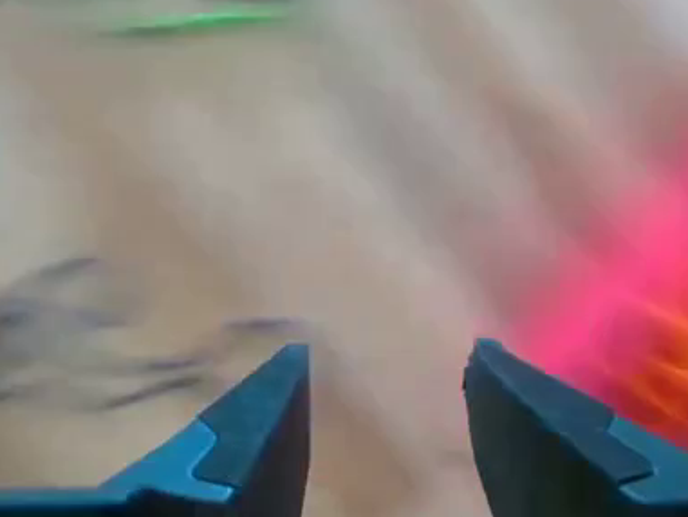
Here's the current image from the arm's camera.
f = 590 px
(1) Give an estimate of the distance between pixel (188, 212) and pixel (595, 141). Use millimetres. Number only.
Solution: 158
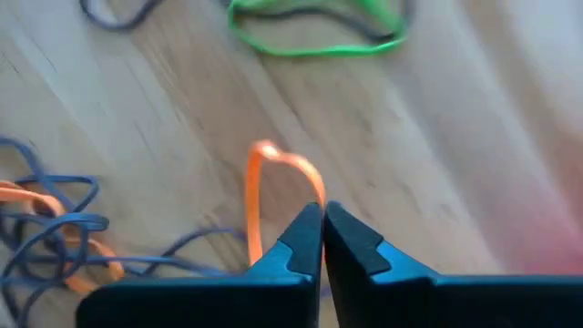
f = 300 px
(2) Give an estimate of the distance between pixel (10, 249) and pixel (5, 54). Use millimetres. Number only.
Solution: 93
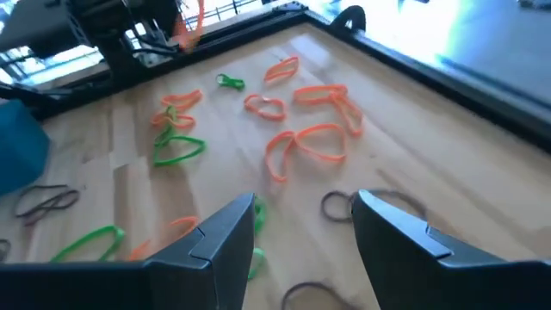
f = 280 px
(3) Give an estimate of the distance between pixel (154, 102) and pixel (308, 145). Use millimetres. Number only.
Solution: 289
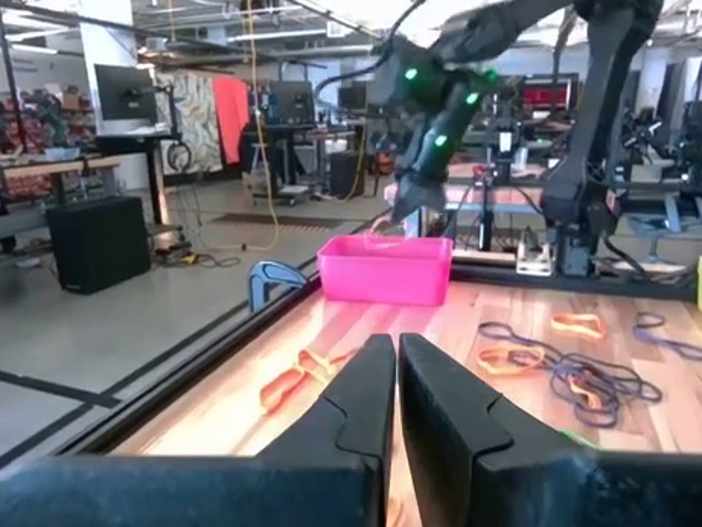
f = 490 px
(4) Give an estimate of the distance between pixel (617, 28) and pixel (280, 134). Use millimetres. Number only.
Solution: 4974
